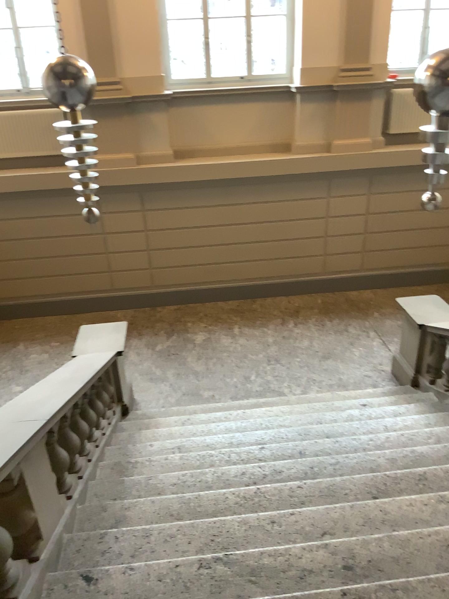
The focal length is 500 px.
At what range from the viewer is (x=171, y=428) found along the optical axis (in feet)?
15.0

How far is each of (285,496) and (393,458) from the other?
93cm

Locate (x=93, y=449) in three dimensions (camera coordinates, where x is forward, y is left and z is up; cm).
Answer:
(393, 103, -123)

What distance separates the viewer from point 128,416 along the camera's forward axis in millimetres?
4926

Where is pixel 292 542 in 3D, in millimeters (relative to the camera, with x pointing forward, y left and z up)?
(2541, -352, -1277)

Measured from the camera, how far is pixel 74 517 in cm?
300

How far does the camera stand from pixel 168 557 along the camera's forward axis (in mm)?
2492

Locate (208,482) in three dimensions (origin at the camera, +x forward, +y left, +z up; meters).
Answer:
(3.39, 0.10, -1.29)

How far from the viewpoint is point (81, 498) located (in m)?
3.26

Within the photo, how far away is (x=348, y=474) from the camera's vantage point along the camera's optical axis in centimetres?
330

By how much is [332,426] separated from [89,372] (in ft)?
6.98

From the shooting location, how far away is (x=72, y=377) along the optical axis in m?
3.53

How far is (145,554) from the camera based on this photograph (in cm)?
253

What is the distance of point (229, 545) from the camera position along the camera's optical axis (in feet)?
8.41

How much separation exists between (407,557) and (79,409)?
7.36ft
